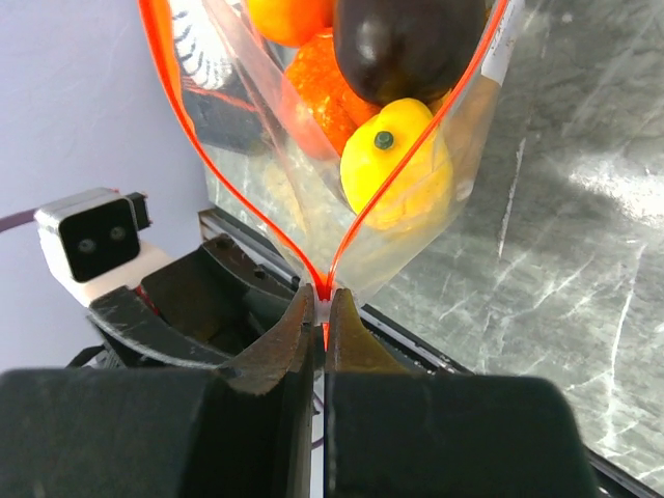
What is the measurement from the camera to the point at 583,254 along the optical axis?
0.786ft

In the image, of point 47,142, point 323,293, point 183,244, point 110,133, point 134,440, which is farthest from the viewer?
point 183,244

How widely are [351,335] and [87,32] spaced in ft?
1.970

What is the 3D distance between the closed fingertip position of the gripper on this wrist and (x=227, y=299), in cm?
12.4

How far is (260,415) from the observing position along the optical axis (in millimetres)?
47

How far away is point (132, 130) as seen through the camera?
583 mm

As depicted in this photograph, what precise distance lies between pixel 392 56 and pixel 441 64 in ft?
0.074

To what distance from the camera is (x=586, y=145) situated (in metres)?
0.222

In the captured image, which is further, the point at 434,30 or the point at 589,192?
the point at 589,192

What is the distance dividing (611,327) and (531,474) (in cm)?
25.8

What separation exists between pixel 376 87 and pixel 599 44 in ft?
0.393

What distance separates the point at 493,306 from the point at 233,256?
0.618ft

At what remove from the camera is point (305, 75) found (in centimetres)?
23.1

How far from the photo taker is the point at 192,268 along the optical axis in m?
0.249

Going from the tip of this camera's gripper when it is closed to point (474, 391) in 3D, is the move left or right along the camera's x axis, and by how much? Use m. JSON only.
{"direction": "right", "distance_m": 0.016}

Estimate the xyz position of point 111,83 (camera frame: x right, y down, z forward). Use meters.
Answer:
(-0.310, -0.221, 0.546)

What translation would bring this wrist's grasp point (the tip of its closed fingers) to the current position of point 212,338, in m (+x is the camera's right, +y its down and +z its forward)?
(-0.070, 0.035, 0.089)

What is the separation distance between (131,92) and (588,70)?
566mm

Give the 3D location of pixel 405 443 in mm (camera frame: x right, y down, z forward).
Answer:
(5, 15, 30)

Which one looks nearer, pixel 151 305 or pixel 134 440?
pixel 134 440

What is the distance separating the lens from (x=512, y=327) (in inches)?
11.50

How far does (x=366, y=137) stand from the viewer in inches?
7.26

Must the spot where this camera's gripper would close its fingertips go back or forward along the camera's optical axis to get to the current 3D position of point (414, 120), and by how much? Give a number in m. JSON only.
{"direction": "forward", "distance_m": 0.028}

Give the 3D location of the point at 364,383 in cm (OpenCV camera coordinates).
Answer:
(0.2, 1.1, 3.3)

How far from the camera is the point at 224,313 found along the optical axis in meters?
0.249

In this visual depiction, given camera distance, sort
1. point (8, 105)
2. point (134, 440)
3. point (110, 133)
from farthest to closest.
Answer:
point (110, 133) → point (8, 105) → point (134, 440)
